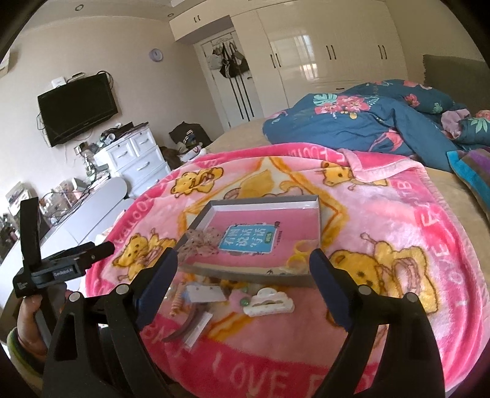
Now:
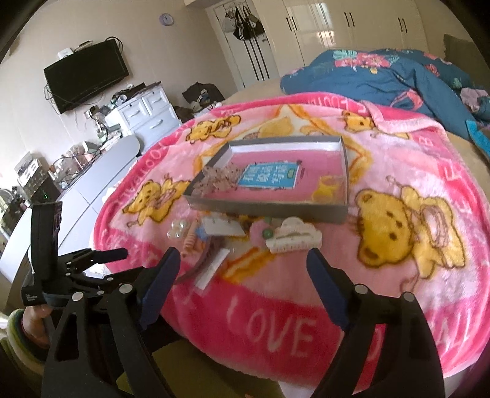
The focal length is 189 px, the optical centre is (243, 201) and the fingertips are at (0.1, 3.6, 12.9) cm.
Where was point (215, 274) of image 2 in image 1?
[201, 334]
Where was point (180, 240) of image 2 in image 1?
[168, 301]
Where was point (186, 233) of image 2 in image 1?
[174, 295]
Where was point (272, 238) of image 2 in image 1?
[249, 306]
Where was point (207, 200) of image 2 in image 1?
[191, 265]
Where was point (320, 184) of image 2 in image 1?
[295, 249]
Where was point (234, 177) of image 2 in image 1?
[216, 242]
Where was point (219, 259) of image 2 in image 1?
[203, 321]
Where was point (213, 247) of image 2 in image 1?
[198, 311]
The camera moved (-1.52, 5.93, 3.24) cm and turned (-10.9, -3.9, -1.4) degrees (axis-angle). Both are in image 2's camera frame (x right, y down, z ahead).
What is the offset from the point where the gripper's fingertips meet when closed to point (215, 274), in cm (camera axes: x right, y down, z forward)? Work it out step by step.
In image 1: (201, 334)
Lens distortion: too large to triangulate
Depth ≈ 24.3 cm
Right of the camera ≈ -3.9 cm
Down from the camera ≈ 10.0 cm
From the fingertips = (right, down, depth) − fingertips = (-3.9, 10.0, 24.3) − (0.1, 3.6, 12.9) = (-4.0, 6.4, 11.4) cm
Between the fingers? no
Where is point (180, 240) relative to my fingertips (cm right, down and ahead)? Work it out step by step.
In image 1: (168, 301)
Lens distortion: too large to triangulate
Depth ≈ 31.8 cm
Right of the camera ≈ -11.3 cm
Down from the camera ≈ 6.9 cm
From the fingertips = (right, down, depth) − fingertips = (-11.3, 6.9, 31.8) − (0.1, 3.6, 12.9) = (-11.4, 3.3, 18.9) cm
Between the fingers? no
